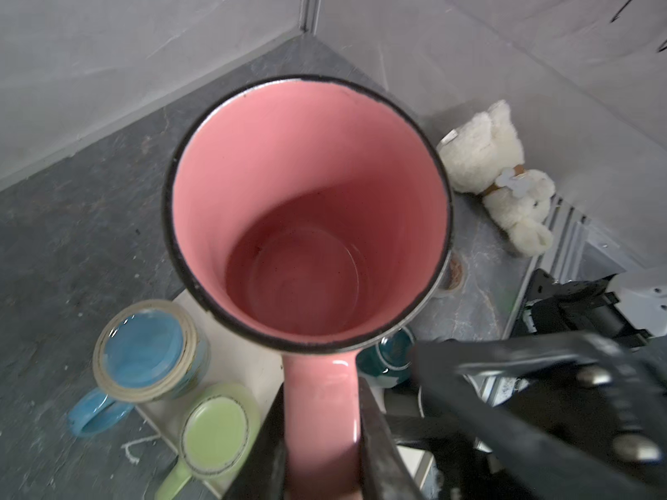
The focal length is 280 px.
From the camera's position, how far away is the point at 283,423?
79mm

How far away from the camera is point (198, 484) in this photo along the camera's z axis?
318 millimetres

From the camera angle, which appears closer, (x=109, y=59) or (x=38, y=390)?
(x=38, y=390)

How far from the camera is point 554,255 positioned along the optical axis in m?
0.577

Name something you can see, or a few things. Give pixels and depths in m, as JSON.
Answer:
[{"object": "blue mug", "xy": [145, 346], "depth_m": 0.253}, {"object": "green mug", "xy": [215, 428], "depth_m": 0.253}]

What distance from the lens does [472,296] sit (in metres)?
0.498

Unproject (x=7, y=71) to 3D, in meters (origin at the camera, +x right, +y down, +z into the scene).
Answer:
(-0.418, -0.214, 0.335)

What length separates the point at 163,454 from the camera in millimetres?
320

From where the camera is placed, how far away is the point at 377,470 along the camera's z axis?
66mm

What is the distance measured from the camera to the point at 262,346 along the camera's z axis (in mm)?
64

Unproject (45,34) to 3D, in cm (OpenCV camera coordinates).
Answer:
(-37.6, -26.3, 34.0)

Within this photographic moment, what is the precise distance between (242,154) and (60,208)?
0.459m

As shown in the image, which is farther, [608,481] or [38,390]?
[38,390]

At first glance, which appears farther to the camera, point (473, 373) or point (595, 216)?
point (595, 216)

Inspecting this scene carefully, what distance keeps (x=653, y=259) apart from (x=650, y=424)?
2.630 ft

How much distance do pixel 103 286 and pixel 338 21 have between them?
0.740m

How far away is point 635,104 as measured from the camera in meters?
0.485

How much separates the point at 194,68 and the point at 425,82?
517 millimetres
